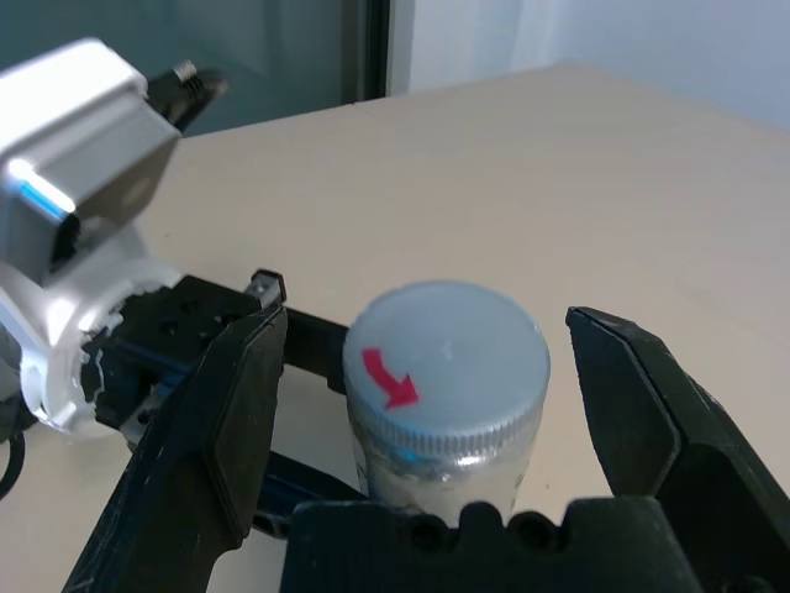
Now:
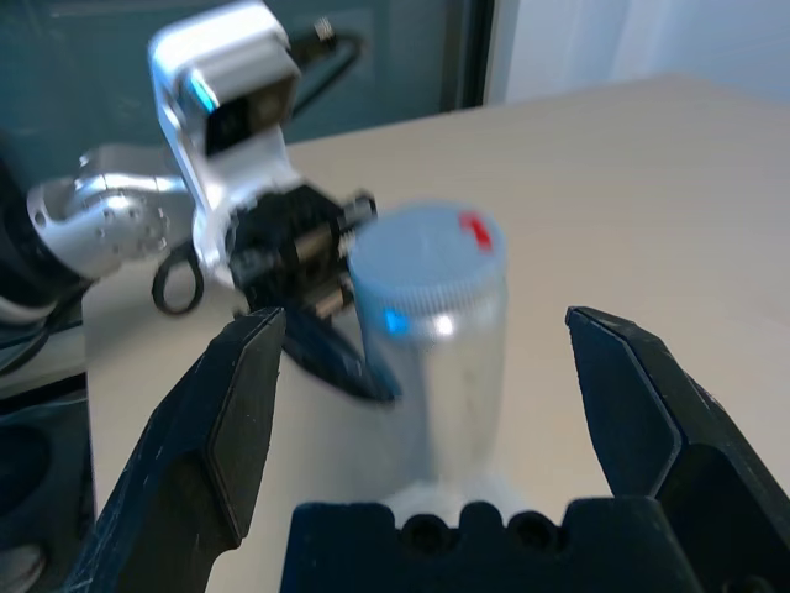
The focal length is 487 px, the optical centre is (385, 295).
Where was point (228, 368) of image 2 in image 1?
on the gripper
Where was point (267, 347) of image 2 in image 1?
on the gripper
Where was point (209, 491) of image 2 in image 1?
on the gripper
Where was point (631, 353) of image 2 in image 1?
on the gripper
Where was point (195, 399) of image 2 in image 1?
on the gripper
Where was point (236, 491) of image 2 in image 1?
on the gripper
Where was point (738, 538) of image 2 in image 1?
on the gripper
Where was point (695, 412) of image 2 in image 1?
on the gripper
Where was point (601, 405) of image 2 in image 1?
on the gripper
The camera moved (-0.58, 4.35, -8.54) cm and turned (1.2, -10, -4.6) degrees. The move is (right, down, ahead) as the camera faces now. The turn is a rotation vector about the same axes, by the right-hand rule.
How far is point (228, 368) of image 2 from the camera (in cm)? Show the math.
In image 1: it moves with the camera, so can't triangulate
Depth ≈ 9.0 cm
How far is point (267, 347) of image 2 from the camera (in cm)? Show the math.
In image 1: it moves with the camera, so can't triangulate
Depth ≈ 10.9 cm
